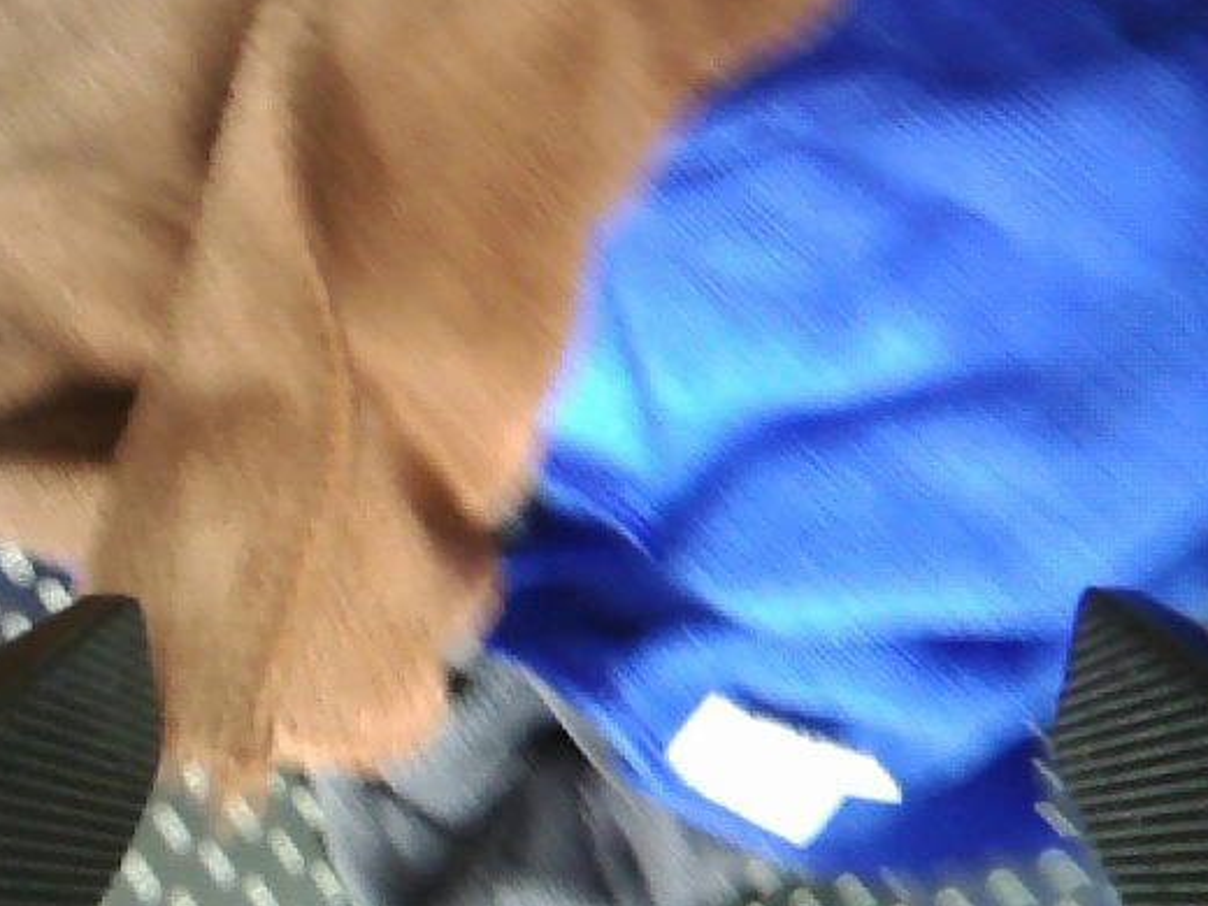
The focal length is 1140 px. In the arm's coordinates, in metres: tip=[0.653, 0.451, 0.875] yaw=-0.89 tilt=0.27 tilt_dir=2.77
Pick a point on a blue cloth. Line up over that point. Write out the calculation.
Blue cloth: pixel (965, 333)
Going straight down, the gripper lands at: (713, 357)
Offset right in the picture ≈ 0.038 m
Offset up in the picture ≈ 0.009 m
Picture right, in the arm's axes = (cos(yaw), sin(yaw)) = (cos(-0.89), sin(-0.89)) = (0.629, -0.777)
Picture up, in the arm's axes = (-sin(yaw), cos(yaw)) = (0.777, 0.629)
Move = offset right · picture right + offset up · picture up = 0.038 · (0.629, -0.777) + 0.009 · (0.777, 0.629) = (0.031, -0.024) m
Target = tip + move = (0.653, 0.451) + (0.031, -0.024) = (0.684, 0.427) m
Distance to move = √(0.031² + (-0.024)²) = 0.039 m
Lined up before moving (within 0.02 m)? 0.039 ≥ 0.02, so no
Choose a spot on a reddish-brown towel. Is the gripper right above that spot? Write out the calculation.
Reddish-brown towel: pixel (335, 284)
Going straight down, the gripper lands at: (713, 357)
Offset right in the picture ≈ -0.043 m
Offset up in the picture ≈ 0.026 m
Picture right, in the arm's axes = (cos(yaw), sin(yaw)) = (cos(-0.89), sin(-0.89)) = (0.629, -0.777)
Picture up, in the arm's axes = (-sin(yaw), cos(yaw)) = (0.777, 0.629)
Move = offset right · picture right + offset up · picture up = -0.043 · (0.629, -0.777) + 0.026 · (0.777, 0.629) = (-0.007, 0.050) m
Target = tip + move = (0.653, 0.451) + (-0.007, 0.050) = (0.646, 0.501) m
Distance to move = √((-0.007)² + 0.050²) = 0.050 m
Lined up (within 0.02 m)? 0.050 ≥ 0.02, so no
